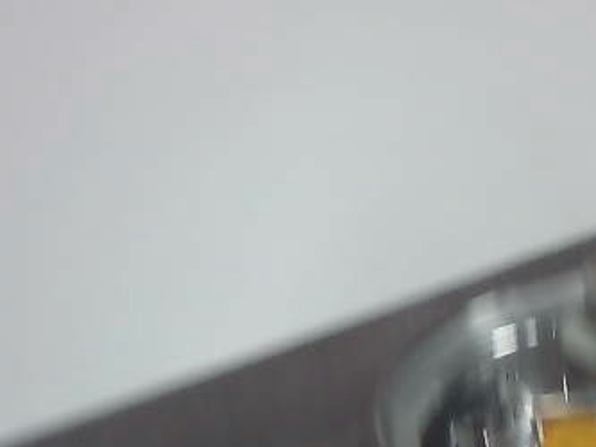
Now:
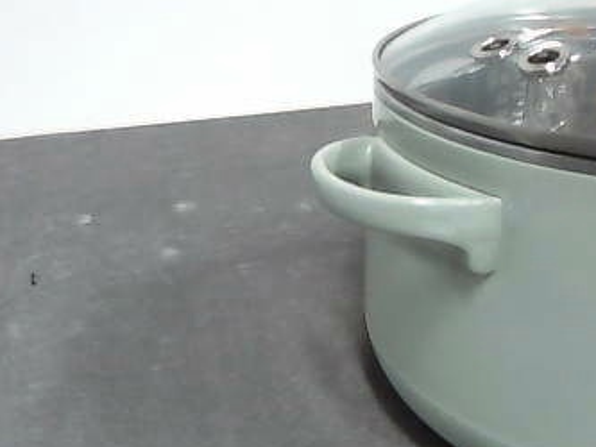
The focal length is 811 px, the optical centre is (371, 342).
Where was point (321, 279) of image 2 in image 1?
out of view
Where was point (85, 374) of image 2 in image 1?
out of view
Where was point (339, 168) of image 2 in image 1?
out of view
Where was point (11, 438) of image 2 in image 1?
out of view
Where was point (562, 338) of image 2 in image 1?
out of view
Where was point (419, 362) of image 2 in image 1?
out of view
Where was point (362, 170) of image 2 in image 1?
out of view
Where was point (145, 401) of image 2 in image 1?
out of view
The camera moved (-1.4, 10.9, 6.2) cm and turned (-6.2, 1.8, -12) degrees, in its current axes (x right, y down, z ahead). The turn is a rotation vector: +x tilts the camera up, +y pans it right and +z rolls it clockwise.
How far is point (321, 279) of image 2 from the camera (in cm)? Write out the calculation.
Same point in image 1: out of view, so can't triangulate
Depth by eye ≈ 46.1 cm
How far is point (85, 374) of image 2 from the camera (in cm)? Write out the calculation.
Same point in image 1: out of view, so can't triangulate
Depth by eye ≈ 38.2 cm
